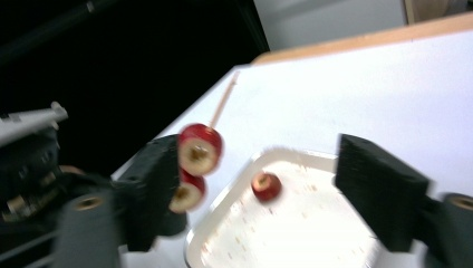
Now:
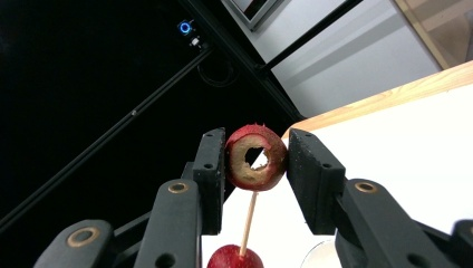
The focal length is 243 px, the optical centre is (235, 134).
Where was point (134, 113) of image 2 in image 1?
[91, 8]
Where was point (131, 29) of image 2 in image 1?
out of view
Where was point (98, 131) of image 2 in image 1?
[44, 19]
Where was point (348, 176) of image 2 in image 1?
[305, 103]
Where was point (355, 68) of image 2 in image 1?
[336, 18]
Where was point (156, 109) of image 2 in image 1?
[118, 11]
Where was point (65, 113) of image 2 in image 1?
out of view
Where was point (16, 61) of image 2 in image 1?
out of view
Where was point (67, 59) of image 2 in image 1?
out of view
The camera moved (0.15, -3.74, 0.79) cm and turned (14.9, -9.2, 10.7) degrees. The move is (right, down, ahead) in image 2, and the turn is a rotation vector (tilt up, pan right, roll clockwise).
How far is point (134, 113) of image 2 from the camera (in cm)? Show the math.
Same point in image 1: (91, 8)
Lens distortion: small
With the camera's turn undone = (91, 8) rotated by (-14.9, 9.2, -10.7) degrees = (136, 107)
Parallax in y = 107 − 113 = -6 px, too small to triangulate
Depth ≈ 134.7 cm
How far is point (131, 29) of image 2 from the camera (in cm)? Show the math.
Same point in image 1: out of view, so can't triangulate
Depth ≈ 142.3 cm
